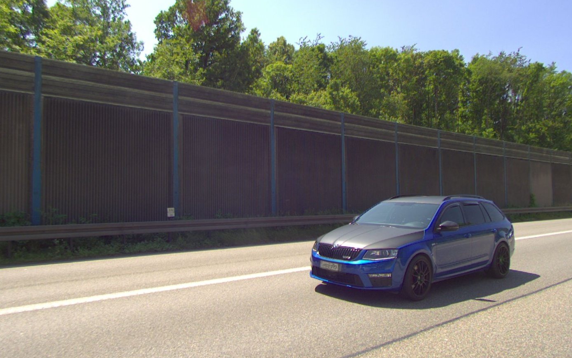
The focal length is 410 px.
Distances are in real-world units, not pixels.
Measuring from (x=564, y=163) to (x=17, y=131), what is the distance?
125ft

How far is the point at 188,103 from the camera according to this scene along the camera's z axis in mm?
13468

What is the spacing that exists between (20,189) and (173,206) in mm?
4337

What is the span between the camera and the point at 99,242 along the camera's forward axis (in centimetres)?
1059

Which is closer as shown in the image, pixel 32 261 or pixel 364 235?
pixel 364 235

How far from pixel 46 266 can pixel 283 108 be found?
10454mm

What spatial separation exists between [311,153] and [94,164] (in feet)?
28.1

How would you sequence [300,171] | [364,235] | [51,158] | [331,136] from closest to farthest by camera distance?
[364,235] → [51,158] → [300,171] → [331,136]

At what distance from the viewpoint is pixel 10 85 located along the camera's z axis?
10070 millimetres

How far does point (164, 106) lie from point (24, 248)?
5785 mm

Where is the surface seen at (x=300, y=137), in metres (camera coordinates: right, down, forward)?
(0.53, -1.59, 16.53)

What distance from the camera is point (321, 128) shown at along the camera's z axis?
17.5 metres

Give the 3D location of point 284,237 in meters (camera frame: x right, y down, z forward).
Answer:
(-0.06, 1.83, 13.37)

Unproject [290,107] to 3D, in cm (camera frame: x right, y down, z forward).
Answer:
(17, -272, 1639)

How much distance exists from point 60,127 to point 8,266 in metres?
4.17

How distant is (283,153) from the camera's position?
1590cm

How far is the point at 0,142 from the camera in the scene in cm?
980

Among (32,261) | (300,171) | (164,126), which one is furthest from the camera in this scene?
(300,171)

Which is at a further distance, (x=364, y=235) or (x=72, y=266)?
(x=72, y=266)

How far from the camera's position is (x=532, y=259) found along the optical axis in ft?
31.9

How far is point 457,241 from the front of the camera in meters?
6.63

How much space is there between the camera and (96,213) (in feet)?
35.4

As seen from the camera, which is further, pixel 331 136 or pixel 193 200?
pixel 331 136
